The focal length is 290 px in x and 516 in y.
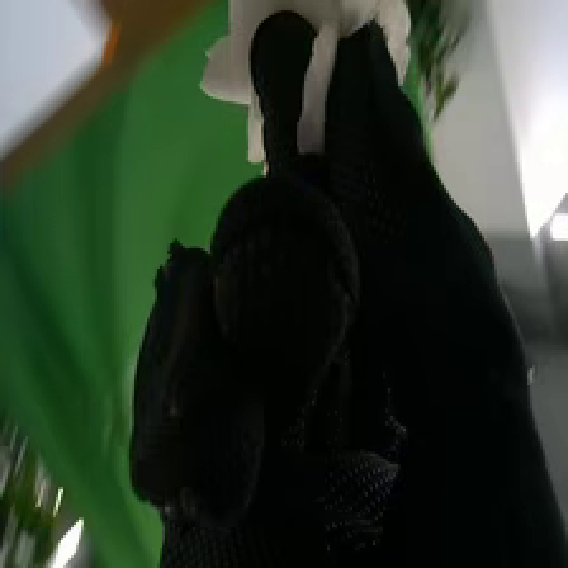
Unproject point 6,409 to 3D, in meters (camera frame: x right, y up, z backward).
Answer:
(-0.987, -0.252, -1.002)

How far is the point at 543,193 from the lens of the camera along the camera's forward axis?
243.0 centimetres

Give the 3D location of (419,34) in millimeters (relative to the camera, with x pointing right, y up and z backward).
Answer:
(1173, 1232, -2510)

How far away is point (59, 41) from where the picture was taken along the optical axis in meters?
0.224

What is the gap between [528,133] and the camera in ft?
7.577

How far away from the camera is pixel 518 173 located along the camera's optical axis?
239.1 cm

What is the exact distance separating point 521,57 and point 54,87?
2.957 meters

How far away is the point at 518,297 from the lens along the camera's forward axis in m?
2.807

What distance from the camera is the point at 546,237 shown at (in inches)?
97.20

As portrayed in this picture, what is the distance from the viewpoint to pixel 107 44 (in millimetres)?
264

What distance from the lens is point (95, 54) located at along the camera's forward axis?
0.857 ft

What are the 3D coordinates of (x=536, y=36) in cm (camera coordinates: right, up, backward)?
(194.1, 107.4, -221.4)

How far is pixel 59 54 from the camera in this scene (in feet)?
0.763
